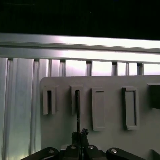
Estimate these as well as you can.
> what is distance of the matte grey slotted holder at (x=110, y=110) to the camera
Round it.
Around 20 centimetres.
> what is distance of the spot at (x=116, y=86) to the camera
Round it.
Around 20 centimetres.
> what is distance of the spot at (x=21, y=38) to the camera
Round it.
Around 19 centimetres.
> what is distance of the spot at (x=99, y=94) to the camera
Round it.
Around 19 centimetres.
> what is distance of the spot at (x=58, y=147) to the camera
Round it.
Around 19 centimetres.
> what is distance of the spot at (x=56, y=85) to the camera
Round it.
Around 19 centimetres.
